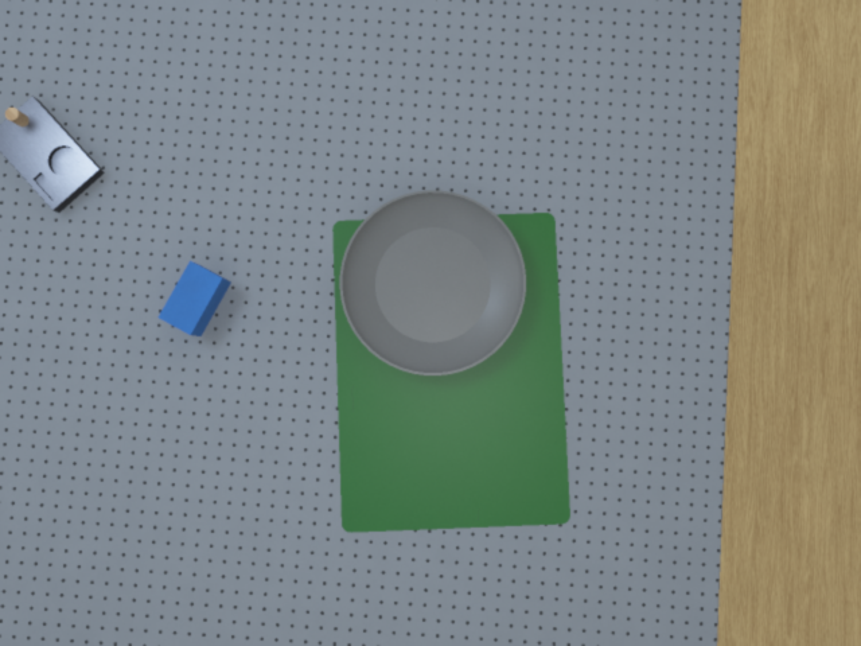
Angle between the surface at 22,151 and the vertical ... 90 deg
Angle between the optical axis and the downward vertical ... 4 deg
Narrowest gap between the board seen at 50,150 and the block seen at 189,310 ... 155 mm
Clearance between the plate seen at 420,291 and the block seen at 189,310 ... 126 mm
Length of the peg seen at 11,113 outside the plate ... 21 mm
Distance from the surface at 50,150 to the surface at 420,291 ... 447 mm
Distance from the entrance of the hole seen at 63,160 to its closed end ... 7 mm
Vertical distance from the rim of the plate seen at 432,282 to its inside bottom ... 23 mm
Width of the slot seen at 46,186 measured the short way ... 12 mm
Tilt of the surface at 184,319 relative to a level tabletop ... 0 deg
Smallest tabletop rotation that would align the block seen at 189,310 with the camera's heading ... 30 deg
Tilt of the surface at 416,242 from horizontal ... 0 deg
